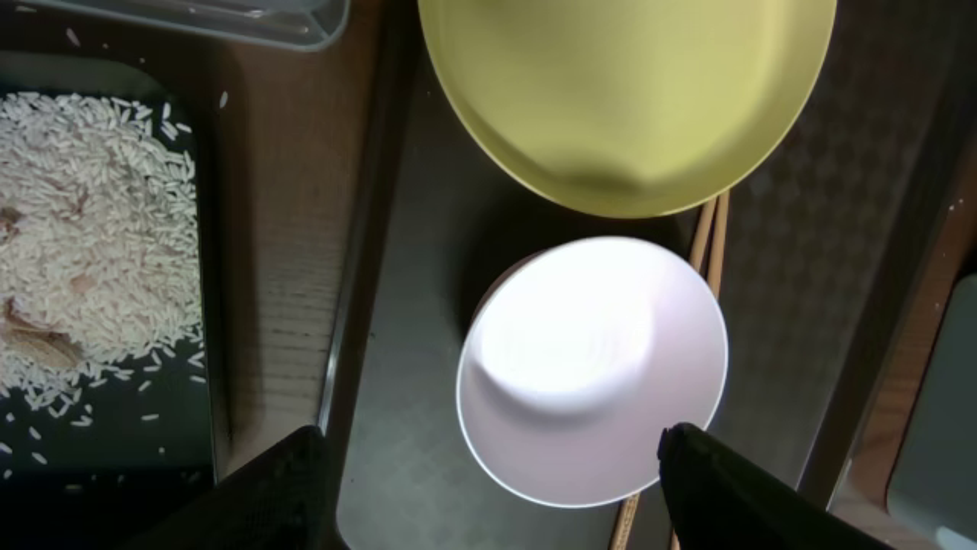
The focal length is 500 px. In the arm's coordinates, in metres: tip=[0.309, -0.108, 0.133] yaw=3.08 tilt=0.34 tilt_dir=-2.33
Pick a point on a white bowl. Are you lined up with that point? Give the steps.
White bowl: at (591, 365)
Where the gripper would land: (421, 289)
Gap right in the image: about 0.086 m
Gap up in the image: about -0.043 m
Image right, in the arm's axes = (cos(yaw), sin(yaw)) = (cos(3.08), sin(3.08)) = (-0.998, 0.062)
Image up, in the arm's axes = (-sin(yaw), cos(yaw)) = (-0.062, -0.998)
Move = gap right * image right + gap up * image up = 0.086 * (-0.998, 0.062) + (-0.043) * (-0.062, -0.998) = (-0.083, 0.048) m
New position = tip + move = (0.309, -0.108) + (-0.083, 0.048) = (0.226, -0.060) m
Distance to move = sqrt((-0.083)^2 + 0.048^2) = 0.096 m
Lined up (within 0.02 m)? 0.096 >= 0.02, so no
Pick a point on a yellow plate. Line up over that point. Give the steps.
Yellow plate: at (629, 100)
Where the gripper would land: (421, 289)
Gap right in the image: about 0.097 m
Gap up in the image: about 0.087 m
Image right, in the arm's axes = (cos(yaw), sin(yaw)) = (cos(3.08), sin(3.08)) = (-0.998, 0.062)
Image up, in the arm's axes = (-sin(yaw), cos(yaw)) = (-0.062, -0.998)
Move = gap right * image right + gap up * image up = 0.097 * (-0.998, 0.062) + 0.087 * (-0.062, -0.998) = (-0.102, -0.081) m
New position = tip + move = (0.309, -0.108) + (-0.102, -0.081) = (0.207, -0.189) m
Distance to move = sqrt((-0.102)^2 + (-0.081)^2) = 0.130 m
Lined up before the move (within 0.02 m)? 0.130 >= 0.02, so no
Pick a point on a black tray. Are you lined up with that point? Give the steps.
Black tray: at (138, 482)
Where the gripper would land: (421, 289)
Gap right in the image: about -0.129 m
Gap up in the image: about -0.086 m
Image right, in the arm's axes = (cos(yaw), sin(yaw)) = (cos(3.08), sin(3.08)) = (-0.998, 0.062)
Image up, in the arm's axes = (-sin(yaw), cos(yaw)) = (-0.062, -0.998)
Move = gap right * image right + gap up * image up = -0.129 * (-0.998, 0.062) + (-0.086) * (-0.062, -0.998) = (0.134, 0.078) m
New position = tip + move = (0.309, -0.108) + (0.134, 0.078) = (0.443, -0.030) m
Distance to move = sqrt(0.134^2 + 0.078^2) = 0.155 m
Lined up (within 0.02 m)? 0.155 >= 0.02, so no
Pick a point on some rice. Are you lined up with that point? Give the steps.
Rice: at (99, 265)
Where the gripper would land: (421, 289)
Gap right in the image: about -0.127 m
Gap up in the image: about 0.016 m
Image right, in the arm's axes = (cos(yaw), sin(yaw)) = (cos(3.08), sin(3.08)) = (-0.998, 0.062)
Image up, in the arm's axes = (-sin(yaw), cos(yaw)) = (-0.062, -0.998)
Move = gap right * image right + gap up * image up = -0.127 * (-0.998, 0.062) + 0.016 * (-0.062, -0.998) = (0.126, -0.024) m
New position = tip + move = (0.309, -0.108) + (0.126, -0.024) = (0.435, -0.132) m
Distance to move = sqrt(0.126^2 + (-0.024)^2) = 0.128 m
Lined up (within 0.02 m)? 0.128 >= 0.02, so no
